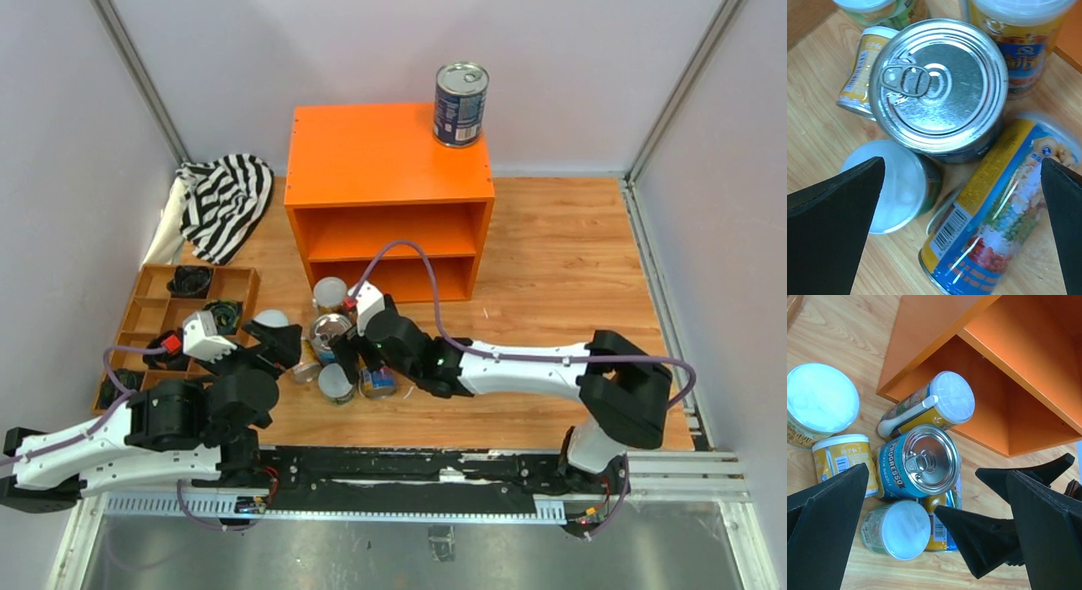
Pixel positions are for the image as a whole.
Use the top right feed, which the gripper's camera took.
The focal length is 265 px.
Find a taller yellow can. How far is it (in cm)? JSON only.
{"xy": [1026, 24], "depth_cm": 13.4}
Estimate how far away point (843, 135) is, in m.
0.28
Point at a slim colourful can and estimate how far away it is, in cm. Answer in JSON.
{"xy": [988, 234], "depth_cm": 18.2}
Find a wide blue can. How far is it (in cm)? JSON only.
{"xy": [937, 88], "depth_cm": 16.2}
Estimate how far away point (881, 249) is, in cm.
24.9
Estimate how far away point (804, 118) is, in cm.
28.2
